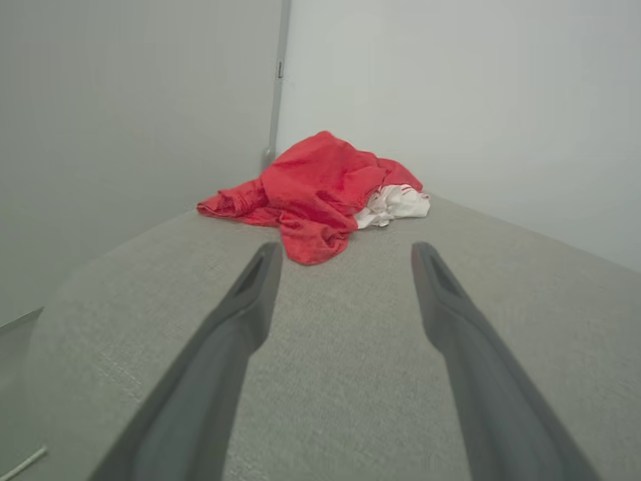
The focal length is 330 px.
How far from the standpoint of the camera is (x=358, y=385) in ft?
0.767

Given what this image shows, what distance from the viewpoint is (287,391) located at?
0.750 feet

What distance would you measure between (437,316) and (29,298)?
64.8 cm

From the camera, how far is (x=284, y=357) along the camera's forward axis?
24.8 cm

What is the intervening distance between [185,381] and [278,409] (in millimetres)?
177

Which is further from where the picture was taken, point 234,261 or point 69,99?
point 69,99

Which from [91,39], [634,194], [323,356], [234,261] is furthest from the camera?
[634,194]

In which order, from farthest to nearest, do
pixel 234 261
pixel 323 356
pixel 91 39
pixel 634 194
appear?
pixel 634 194 → pixel 91 39 → pixel 234 261 → pixel 323 356

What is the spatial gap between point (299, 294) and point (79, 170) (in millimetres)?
440

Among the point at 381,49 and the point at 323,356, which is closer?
the point at 323,356

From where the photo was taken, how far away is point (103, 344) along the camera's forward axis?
259 mm

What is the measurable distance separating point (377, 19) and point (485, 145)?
36.0 cm

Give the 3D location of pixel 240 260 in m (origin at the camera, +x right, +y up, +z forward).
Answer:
(-0.077, -0.019, 0.326)

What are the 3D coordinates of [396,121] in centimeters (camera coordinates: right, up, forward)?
(17.6, 28.0, 74.1)

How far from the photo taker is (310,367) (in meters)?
0.243

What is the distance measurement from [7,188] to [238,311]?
1.784 ft

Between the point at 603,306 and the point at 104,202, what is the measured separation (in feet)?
2.386

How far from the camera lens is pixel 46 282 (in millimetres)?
534

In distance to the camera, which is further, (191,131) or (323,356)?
(191,131)

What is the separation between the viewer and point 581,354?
263 millimetres

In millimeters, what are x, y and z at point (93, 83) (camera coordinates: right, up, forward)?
(-328, 228, 483)

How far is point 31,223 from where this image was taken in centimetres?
48.7

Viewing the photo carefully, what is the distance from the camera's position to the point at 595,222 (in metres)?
0.614
